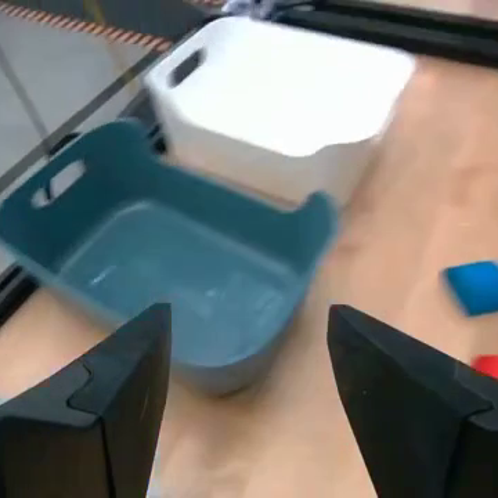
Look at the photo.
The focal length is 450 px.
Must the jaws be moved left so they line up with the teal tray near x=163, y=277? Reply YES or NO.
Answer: YES
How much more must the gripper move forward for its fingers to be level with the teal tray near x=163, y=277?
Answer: about 22.4 centimetres
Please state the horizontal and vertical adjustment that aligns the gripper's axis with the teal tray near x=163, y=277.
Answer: left: 4.5 centimetres and down: 8.0 centimetres
